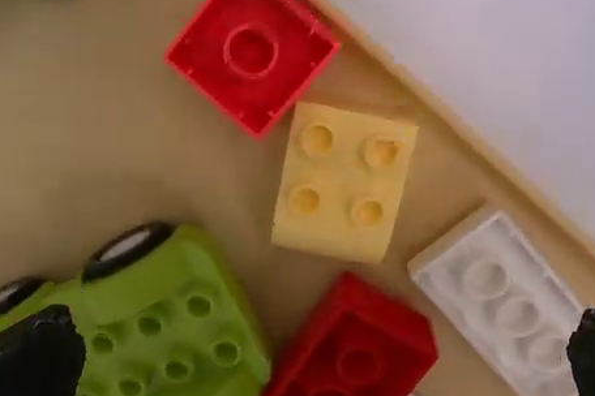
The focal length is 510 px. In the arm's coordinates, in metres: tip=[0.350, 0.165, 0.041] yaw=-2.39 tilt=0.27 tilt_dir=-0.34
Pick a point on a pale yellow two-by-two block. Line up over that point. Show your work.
Pale yellow two-by-two block: pixel (343, 181)
Spot straight below the gripper: (344, 244)
Offset right in the picture ≈ 0.000 m
Offset up in the picture ≈ 0.018 m
Picture right, in the arm's axes = (cos(yaw), sin(yaw)) = (cos(-2.39), sin(-2.39)) = (-0.731, -0.683)
Picture up, in the arm's axes = (-sin(yaw), cos(yaw)) = (0.683, -0.731)
Move = offset right * picture right + offset up * picture up = 0.000 * (-0.731, -0.683) + 0.018 * (0.683, -0.731) = (0.012, -0.013) m
New position = tip + move = (0.350, 0.165) + (0.012, -0.013) = (0.362, 0.152) m
Length of the move = sqrt(0.012^2 + (-0.013)^2) = 0.018 m
Lined up before the move (within 0.02 m)? 0.018 < 0.02, so yes
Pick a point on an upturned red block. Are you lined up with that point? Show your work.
Upturned red block: pixel (253, 48)
Spot straight below the gripper: (344, 244)
Offset right in the picture ≈ -0.022 m
Offset up in the picture ≈ 0.052 m
Picture right, in the arm's axes = (cos(yaw), sin(yaw)) = (cos(-2.39), sin(-2.39)) = (-0.731, -0.683)
Picture up, in the arm's axes = (-sin(yaw), cos(yaw)) = (0.683, -0.731)
Move = offset right * picture right + offset up * picture up = -0.022 * (-0.731, -0.683) + 0.052 * (0.683, -0.731) = (0.052, -0.023) m
New position = tip + move = (0.350, 0.165) + (0.052, -0.023) = (0.402, 0.142) m
Length of the move = sqrt(0.052^2 + (-0.023)^2) = 0.057 m
Lined up (within 0.02 m)? 0.057 >= 0.02, so no
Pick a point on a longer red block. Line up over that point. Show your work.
Longer red block: pixel (343, 373)
Spot straight below the gripper: (344, 244)
Offset right in the picture ≈ 0.000 m
Offset up in the picture ≈ -0.040 m
Picture right, in the arm's axes = (cos(yaw), sin(yaw)) = (cos(-2.39), sin(-2.39)) = (-0.731, -0.683)
Picture up, in the arm's axes = (-sin(yaw), cos(yaw)) = (0.683, -0.731)
Move = offset right * picture right + offset up * picture up = 0.000 * (-0.731, -0.683) + (-0.040) * (0.683, -0.731) = (-0.027, 0.029) m
New position = tip + move = (0.350, 0.165) + (-0.027, 0.029) = (0.323, 0.194) m
Length of the move = sqrt((-0.027)^2 + 0.029^2) = 0.040 m
Lined up before the move (within 0.02 m)? 0.040 >= 0.02, so no
